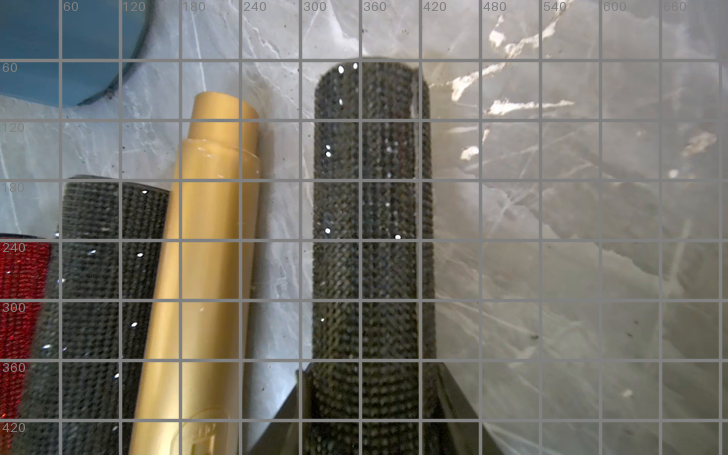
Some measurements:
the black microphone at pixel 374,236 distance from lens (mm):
74
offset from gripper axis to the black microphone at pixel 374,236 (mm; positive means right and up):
1, 53
